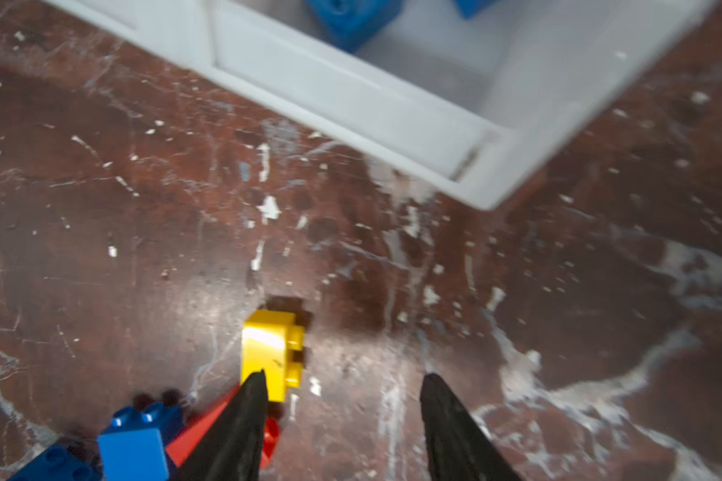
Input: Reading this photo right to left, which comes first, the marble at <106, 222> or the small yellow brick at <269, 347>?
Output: The small yellow brick.
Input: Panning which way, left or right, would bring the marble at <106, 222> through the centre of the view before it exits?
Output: Left.
